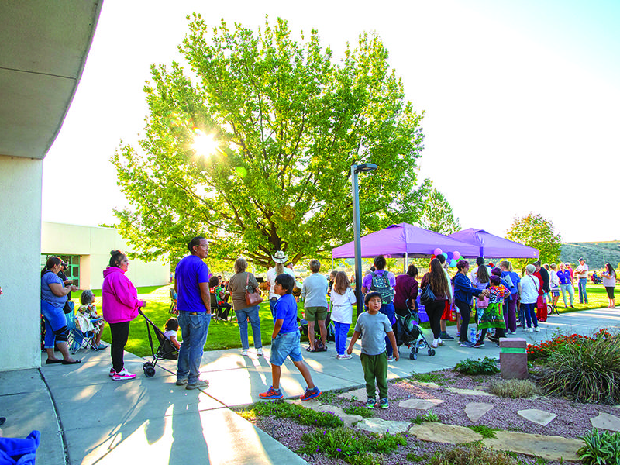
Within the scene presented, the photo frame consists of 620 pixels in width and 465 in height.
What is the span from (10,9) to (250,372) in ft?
17.6

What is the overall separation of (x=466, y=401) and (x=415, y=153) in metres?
17.6

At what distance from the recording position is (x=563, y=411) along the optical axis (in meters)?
4.86

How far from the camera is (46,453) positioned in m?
3.63

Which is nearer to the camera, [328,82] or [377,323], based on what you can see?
[377,323]

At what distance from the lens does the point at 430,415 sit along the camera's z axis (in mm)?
4694

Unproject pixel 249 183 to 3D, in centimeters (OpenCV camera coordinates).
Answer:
(-252, -207, 1811)

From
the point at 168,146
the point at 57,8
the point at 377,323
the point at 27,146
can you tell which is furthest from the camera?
the point at 168,146

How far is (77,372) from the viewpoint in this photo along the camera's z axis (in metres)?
6.82

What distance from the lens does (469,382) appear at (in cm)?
633

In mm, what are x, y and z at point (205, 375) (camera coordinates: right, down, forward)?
(-1578, 2163, 6543)

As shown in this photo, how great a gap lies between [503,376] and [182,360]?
4655 millimetres

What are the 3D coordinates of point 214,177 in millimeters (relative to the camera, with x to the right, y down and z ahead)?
(-3955, -2294, 17856)

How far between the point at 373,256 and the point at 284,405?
28.3 feet

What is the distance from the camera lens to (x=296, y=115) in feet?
61.8

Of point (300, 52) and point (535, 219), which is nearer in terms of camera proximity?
point (300, 52)

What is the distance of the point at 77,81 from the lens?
4.65 meters

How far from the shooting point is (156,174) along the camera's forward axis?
1895 cm

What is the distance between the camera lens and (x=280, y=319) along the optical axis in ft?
17.2

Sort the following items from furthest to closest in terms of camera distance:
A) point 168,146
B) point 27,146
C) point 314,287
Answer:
point 168,146
point 314,287
point 27,146

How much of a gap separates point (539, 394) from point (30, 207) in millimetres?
8258

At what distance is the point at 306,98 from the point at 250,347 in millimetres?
12514

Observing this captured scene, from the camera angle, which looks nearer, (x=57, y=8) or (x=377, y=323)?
(x=57, y=8)
